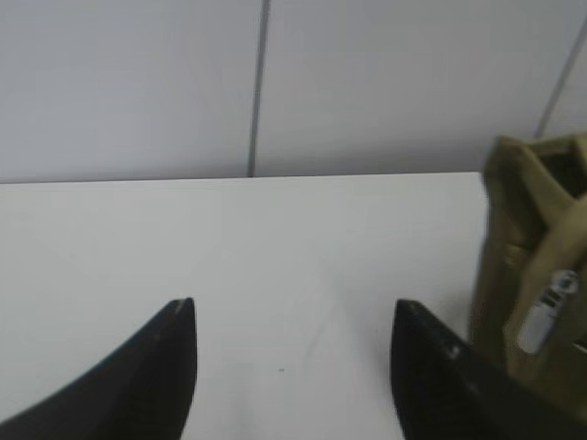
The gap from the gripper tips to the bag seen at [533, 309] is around 12 cm.
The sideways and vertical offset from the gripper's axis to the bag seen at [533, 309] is 10 cm to the right and 3 cm down.
